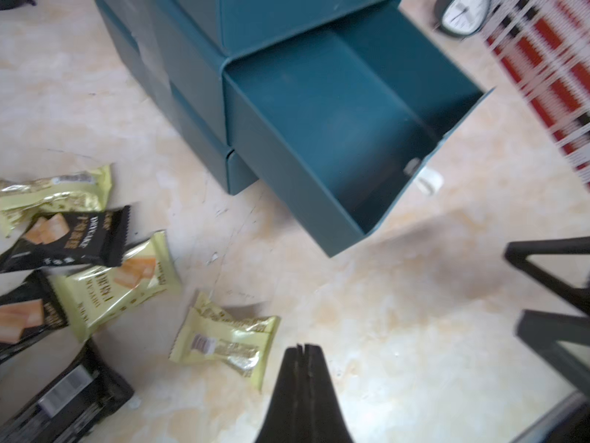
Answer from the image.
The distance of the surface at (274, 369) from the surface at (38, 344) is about 0.182 m.
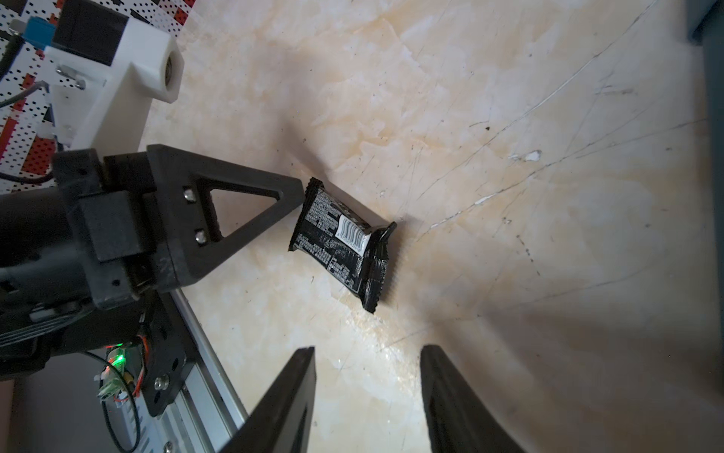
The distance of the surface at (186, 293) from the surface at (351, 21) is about 0.286 m.
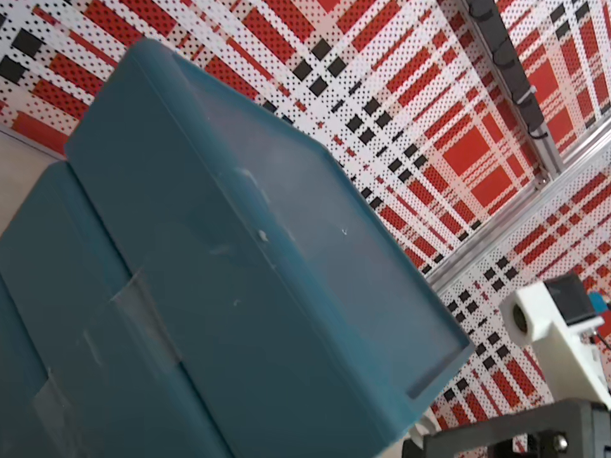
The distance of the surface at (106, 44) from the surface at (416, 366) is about 0.480 m.
